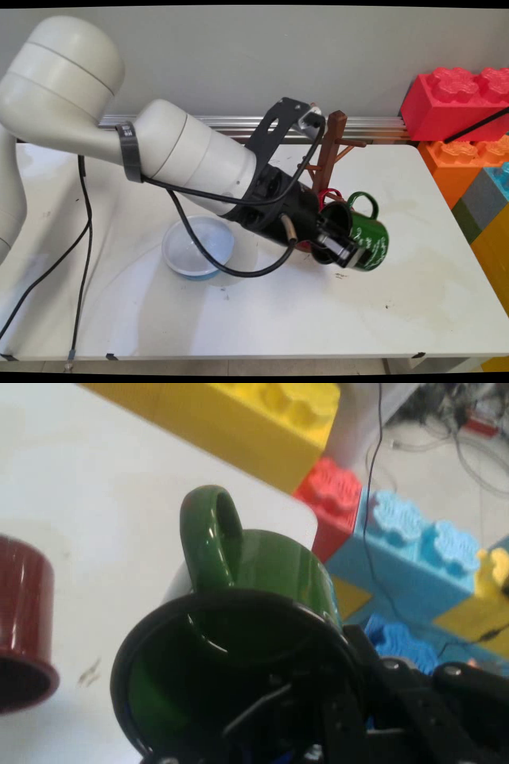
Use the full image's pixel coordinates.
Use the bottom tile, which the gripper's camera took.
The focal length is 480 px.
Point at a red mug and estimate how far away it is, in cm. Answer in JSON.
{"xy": [22, 620], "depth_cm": 27.1}
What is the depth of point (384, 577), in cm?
109.0
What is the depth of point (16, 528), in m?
0.425
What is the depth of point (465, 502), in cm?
218.3
